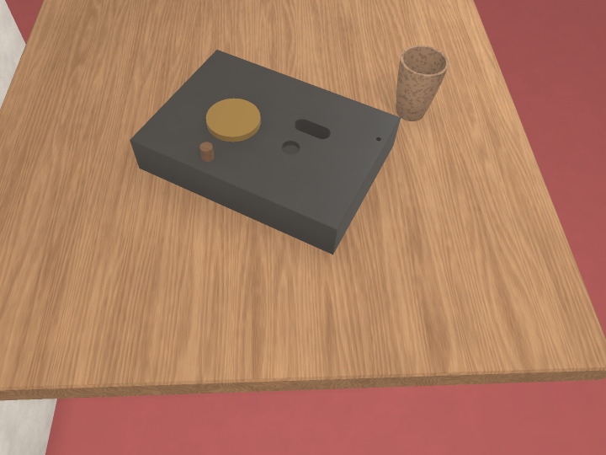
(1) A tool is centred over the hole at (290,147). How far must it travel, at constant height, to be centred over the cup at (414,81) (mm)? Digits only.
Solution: 167
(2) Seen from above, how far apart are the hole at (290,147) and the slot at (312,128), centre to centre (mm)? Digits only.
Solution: 33
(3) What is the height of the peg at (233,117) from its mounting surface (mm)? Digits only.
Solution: 7
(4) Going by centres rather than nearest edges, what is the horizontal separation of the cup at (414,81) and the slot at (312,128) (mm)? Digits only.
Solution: 136
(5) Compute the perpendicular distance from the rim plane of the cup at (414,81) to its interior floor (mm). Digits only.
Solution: 64
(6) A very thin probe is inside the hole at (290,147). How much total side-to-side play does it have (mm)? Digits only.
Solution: 18
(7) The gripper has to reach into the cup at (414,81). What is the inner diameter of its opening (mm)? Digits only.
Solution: 44
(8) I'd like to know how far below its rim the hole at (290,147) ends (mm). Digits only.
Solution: 6
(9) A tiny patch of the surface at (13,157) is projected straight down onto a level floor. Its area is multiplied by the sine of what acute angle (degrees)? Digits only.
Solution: 90
